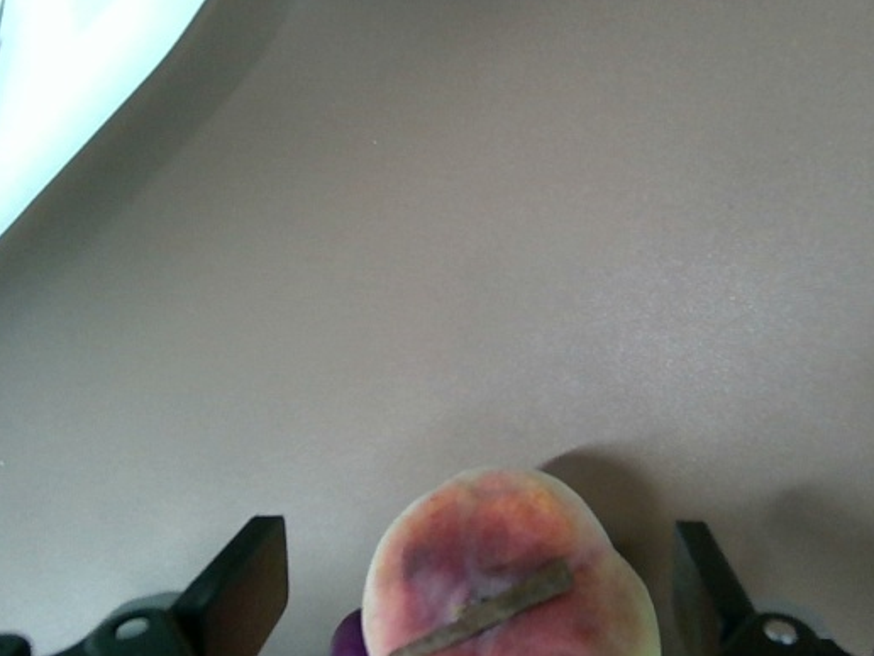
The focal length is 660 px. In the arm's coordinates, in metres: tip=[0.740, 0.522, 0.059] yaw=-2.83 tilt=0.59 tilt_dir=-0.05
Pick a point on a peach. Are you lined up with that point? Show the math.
Peach: at (510, 594)
Spot straight below the gripper: (486, 534)
Gap right in the image ≈ 0.014 m
Gap up in the image ≈ -0.010 m
Image right, in the arm's axes = (cos(yaw), sin(yaw)) = (cos(-2.83), sin(-2.83)) = (-0.952, -0.307)
Image up, in the arm's axes = (-sin(yaw), cos(yaw)) = (0.307, -0.952)
Move = gap right * image right + gap up * image up = 0.014 * (-0.952, -0.307) + (-0.010) * (0.307, -0.952) = (-0.016, 0.005) m
Target = tip + move = (0.740, 0.522) + (-0.016, 0.005) = (0.724, 0.527) m
Distance to move = sqrt((-0.016)^2 + 0.005^2) = 0.017 m
Lined up (within 0.02 m)? 0.017 < 0.02, so yes
